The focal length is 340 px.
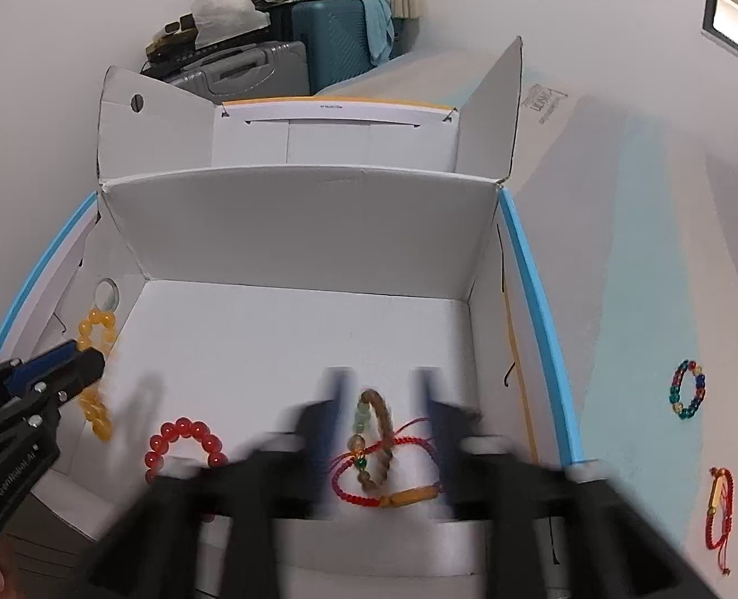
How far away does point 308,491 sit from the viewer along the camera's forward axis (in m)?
0.06

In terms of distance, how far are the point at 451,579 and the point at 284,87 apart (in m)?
0.96

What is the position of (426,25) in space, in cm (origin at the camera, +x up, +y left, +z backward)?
(97.8, -19.0, -92.8)

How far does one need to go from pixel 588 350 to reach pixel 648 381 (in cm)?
7.2

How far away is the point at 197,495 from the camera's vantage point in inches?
2.36

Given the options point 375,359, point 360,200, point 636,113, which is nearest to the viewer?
point 360,200

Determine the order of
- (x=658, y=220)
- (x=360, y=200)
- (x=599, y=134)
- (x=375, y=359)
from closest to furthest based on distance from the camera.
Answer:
(x=360, y=200), (x=375, y=359), (x=658, y=220), (x=599, y=134)

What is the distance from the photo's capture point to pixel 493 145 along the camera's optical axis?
23.8 cm

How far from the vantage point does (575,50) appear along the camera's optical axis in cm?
71.0

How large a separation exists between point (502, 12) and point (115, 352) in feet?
4.20

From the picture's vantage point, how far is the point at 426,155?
40.9cm

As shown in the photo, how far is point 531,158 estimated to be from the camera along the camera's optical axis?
509 millimetres

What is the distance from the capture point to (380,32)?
0.85 m

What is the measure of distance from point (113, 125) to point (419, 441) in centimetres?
37.3

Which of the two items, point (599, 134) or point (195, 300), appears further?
point (599, 134)

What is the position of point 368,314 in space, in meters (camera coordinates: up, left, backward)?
(-0.013, 0.000, -0.282)

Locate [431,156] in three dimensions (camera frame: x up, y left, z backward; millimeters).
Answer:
(184, -79, -409)

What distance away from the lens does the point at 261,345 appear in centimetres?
26.4

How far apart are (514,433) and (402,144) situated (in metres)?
0.37

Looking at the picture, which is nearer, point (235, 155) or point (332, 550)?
point (332, 550)

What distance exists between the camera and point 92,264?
22.7 centimetres

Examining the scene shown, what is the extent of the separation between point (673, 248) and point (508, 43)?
0.89 metres

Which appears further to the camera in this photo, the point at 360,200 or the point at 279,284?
the point at 279,284
